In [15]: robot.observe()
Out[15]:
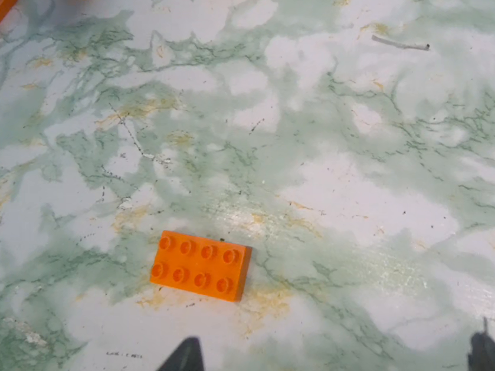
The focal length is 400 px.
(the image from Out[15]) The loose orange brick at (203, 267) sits 10.6 inches from the camera.
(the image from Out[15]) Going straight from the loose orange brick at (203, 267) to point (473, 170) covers 7.0 inches.
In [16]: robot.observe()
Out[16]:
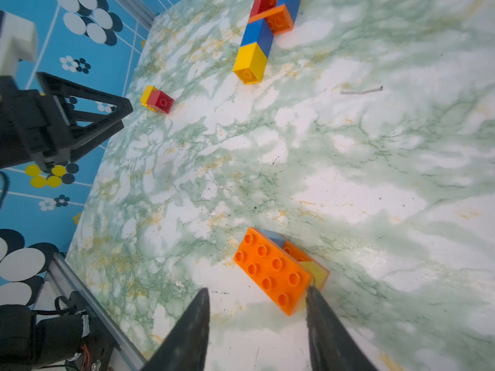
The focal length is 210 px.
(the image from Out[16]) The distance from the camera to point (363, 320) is 6.6 inches.
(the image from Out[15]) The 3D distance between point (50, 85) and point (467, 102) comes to 13.7 inches.
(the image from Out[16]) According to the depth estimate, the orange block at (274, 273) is 6.3 inches from the camera.
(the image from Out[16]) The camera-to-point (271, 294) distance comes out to 6.2 inches.
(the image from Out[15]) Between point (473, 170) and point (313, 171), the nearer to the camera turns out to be point (473, 170).
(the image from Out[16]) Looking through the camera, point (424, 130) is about 7.0 inches away.
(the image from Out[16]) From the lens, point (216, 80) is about 14.5 inches away.
